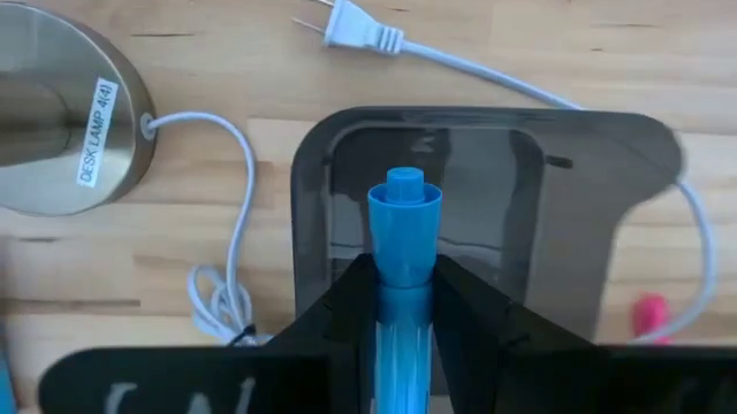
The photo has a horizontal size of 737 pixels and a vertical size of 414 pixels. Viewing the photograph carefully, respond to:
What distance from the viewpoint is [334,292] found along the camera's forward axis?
79mm

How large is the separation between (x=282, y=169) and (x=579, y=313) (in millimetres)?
207

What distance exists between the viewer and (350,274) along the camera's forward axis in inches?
3.57

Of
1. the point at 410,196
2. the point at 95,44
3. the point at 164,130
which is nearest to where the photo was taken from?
the point at 410,196

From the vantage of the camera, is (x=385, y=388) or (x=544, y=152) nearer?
(x=385, y=388)

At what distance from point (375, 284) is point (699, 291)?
0.261 meters

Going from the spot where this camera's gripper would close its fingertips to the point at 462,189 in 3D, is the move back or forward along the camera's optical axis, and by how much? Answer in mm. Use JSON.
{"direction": "forward", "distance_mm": 102}

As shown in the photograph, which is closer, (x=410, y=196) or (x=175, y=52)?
(x=410, y=196)

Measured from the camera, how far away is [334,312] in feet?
0.229

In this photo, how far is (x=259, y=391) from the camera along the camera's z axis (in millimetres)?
36

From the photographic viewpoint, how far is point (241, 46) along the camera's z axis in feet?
0.610

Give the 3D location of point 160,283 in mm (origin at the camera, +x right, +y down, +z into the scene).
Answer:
(-124, 43, 217)

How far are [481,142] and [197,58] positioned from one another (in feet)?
0.506

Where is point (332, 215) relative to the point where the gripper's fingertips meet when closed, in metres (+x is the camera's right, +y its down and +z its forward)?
(-0.032, -0.016, 0.102)

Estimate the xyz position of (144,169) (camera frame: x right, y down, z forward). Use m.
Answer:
(-0.121, -0.022, 0.197)

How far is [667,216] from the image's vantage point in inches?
8.83

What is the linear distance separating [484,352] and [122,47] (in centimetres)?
21.1

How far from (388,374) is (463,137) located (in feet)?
0.457

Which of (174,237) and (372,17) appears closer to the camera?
(372,17)

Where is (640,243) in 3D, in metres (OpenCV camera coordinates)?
(0.167, 0.020, 0.228)

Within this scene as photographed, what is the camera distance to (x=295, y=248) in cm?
21.6

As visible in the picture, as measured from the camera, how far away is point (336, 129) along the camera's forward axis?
0.650 feet

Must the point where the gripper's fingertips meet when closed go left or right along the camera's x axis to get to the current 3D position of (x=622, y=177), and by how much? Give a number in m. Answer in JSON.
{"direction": "right", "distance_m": 0.095}

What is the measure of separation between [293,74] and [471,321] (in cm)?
16.2

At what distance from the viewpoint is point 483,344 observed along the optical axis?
0.066 meters

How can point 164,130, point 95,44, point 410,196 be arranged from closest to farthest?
point 410,196, point 95,44, point 164,130

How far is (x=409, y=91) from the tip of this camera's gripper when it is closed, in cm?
12.0
